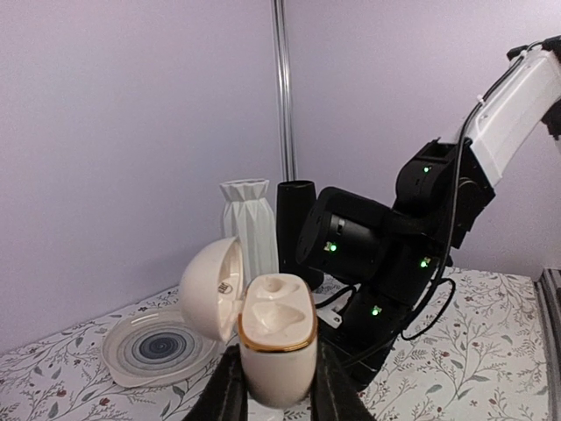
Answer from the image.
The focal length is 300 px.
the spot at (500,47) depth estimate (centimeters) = 47.7
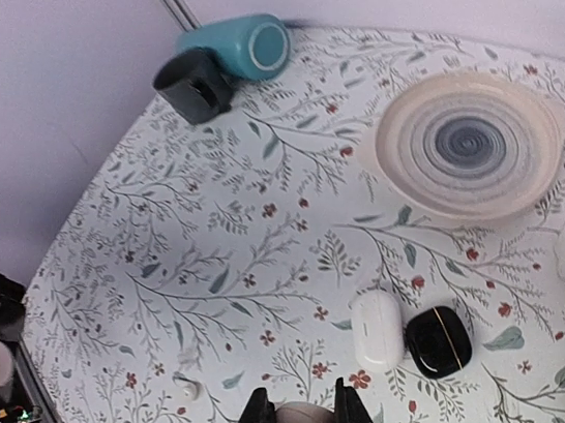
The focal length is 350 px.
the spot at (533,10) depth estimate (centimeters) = 29.3
